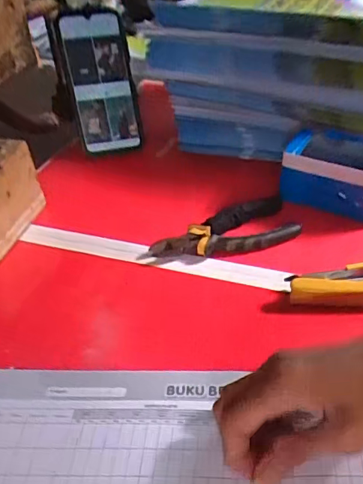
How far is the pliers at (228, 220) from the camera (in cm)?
48.6
